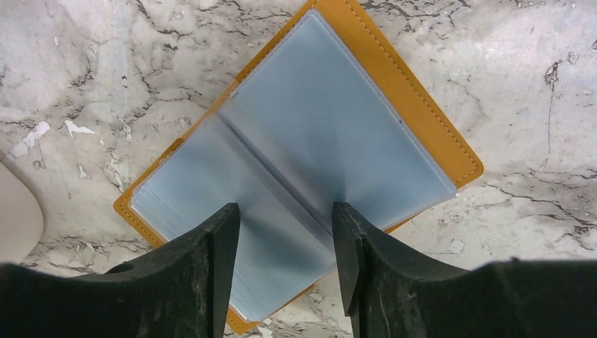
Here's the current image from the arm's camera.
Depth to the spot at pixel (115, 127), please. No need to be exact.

Roughly 6 inches from the viewpoint.

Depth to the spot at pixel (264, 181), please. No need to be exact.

Roughly 6 inches from the viewpoint.

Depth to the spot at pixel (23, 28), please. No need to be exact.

Roughly 6 inches from the viewpoint.

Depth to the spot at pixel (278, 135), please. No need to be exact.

Roughly 6 inches from the viewpoint.

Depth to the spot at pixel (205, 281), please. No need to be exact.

Roughly 4 inches from the viewpoint.

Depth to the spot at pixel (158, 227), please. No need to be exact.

Roughly 6 inches from the viewpoint.

